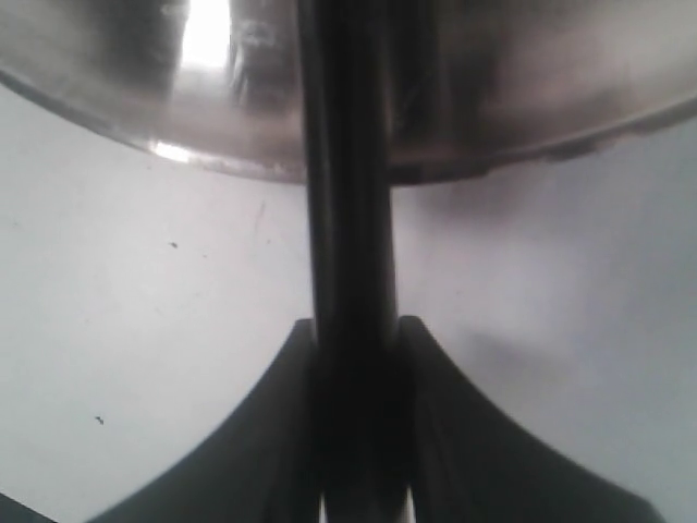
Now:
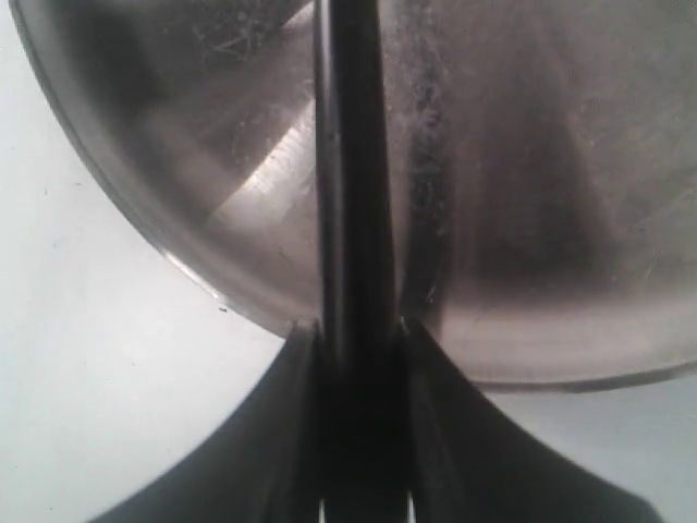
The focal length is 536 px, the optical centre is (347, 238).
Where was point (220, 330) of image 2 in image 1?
[114, 166]
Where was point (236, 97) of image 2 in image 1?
out of view
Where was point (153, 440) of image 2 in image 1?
[74, 313]
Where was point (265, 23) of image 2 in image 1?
out of view
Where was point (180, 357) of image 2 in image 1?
[76, 209]
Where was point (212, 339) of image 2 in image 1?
[108, 179]
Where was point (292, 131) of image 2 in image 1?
out of view
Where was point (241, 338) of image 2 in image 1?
[142, 172]
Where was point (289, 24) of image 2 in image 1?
out of view
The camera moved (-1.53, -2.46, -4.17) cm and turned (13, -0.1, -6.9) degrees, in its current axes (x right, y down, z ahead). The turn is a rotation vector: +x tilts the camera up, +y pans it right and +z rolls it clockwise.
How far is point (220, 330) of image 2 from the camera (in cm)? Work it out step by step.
In image 1: (114, 166)
Lens distortion: small
Corrected for the turn = (114, 166) rotated by (-13, 0.1, 6.9) degrees = (120, 261)
Disparity in x = 120 - 220 = -100 px
Pixels from centre = 120 - 347 = -227 px
Depth = (focal length * move right - pixels from centre * move ahead) / disparity = (536 * (-1.53) - (-227) * (-4.17)) / (-100) = (-820.08 - 946.59) / (-100) = -1766.67 / (-100) = 17.7 cm
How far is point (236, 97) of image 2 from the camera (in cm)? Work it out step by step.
In image 1: out of view, so can't triangulate
Depth by eye: about 15.2 cm
